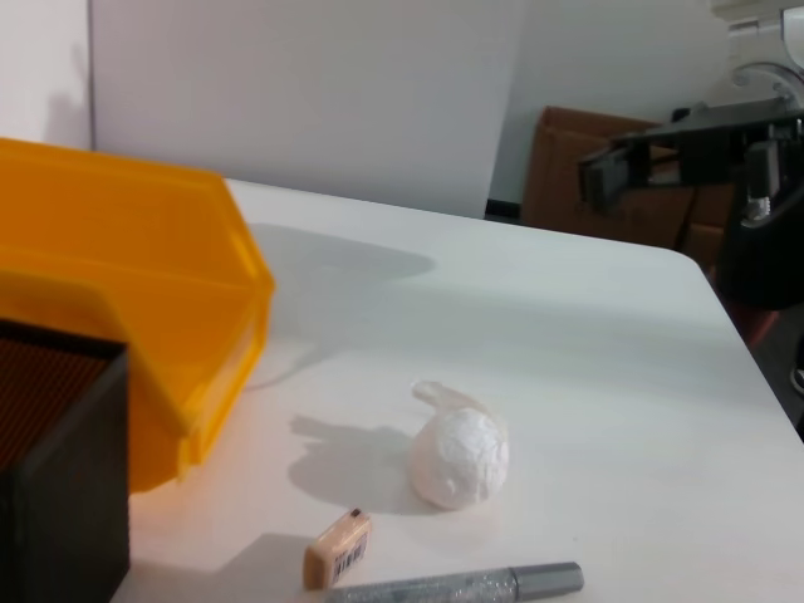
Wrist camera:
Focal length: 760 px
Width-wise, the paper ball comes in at 49 mm.
